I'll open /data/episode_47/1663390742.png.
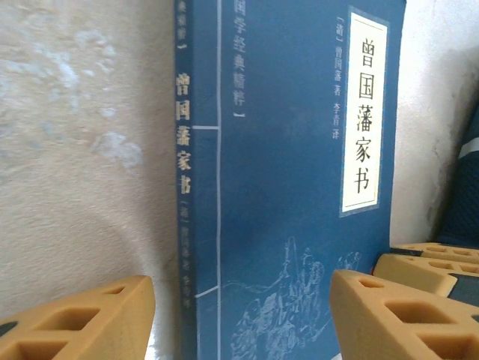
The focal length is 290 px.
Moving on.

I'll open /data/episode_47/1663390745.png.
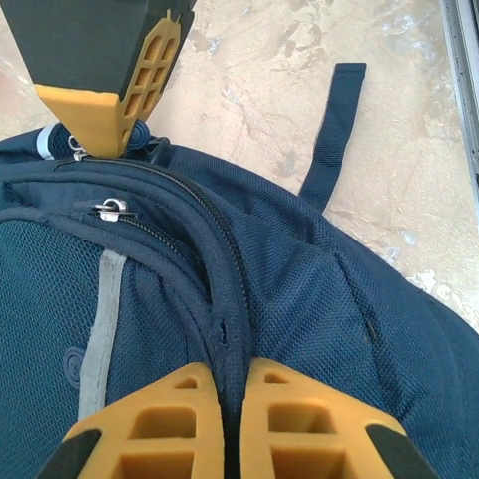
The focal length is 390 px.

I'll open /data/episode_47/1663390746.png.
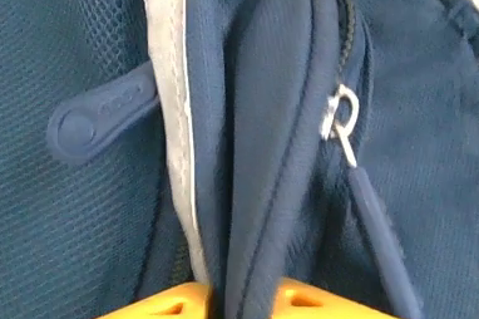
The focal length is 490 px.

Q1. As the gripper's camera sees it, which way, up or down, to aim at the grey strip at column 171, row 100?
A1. Looks like up.

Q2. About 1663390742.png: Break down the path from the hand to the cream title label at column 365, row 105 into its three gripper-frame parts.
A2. Move the gripper 6.2 centimetres to the right, 4.2 centimetres up and 7.4 centimetres forward.

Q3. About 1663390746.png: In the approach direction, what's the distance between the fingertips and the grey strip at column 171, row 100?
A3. Something like 1.8 centimetres.

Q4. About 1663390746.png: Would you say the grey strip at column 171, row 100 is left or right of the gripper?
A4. The grey strip at column 171, row 100? left.

